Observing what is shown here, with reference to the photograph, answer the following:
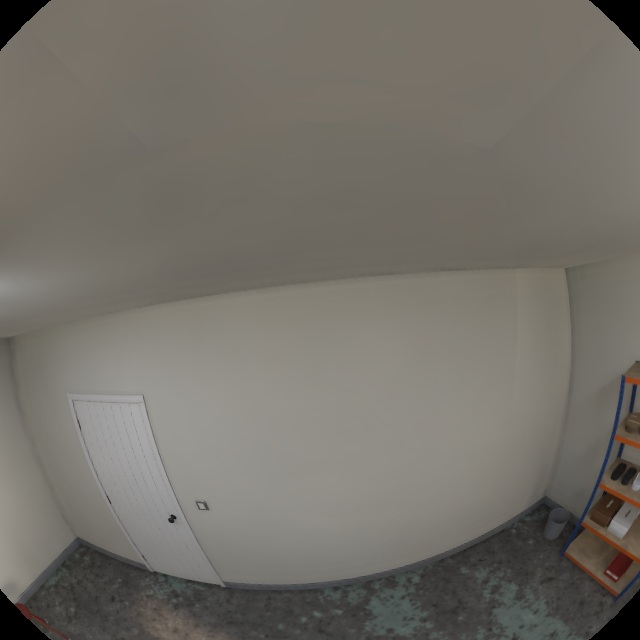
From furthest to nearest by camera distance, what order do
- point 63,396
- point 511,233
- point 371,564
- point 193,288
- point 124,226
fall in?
point 371,564
point 63,396
point 193,288
point 511,233
point 124,226

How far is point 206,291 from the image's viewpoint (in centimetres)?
117.0

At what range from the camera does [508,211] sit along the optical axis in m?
0.45

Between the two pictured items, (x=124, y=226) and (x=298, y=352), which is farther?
(x=298, y=352)

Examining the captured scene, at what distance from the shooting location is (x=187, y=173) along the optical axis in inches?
10.06

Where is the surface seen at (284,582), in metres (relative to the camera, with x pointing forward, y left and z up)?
(1.331, 0.312, -2.304)

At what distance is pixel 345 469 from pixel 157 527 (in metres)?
1.71

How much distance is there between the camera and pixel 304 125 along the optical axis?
213mm

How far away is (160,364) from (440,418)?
70.24 inches

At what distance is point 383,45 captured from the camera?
0.352 feet

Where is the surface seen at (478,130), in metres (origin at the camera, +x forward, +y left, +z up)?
(0.203, -0.194, 0.232)

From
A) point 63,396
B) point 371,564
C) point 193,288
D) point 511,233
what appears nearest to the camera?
point 511,233

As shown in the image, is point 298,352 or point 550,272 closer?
point 298,352

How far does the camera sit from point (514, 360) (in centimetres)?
145.7

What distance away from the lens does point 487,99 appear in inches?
5.81

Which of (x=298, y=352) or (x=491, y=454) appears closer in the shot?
(x=298, y=352)

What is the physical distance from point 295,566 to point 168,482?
122.1cm

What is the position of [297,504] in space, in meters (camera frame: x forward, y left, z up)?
(1.348, 0.148, -1.216)

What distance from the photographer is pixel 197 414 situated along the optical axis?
51.74 inches

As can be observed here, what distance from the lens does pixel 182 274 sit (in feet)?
2.49

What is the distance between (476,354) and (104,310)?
2358mm

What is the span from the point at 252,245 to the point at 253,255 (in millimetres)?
94

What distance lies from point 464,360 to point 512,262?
27.43 inches
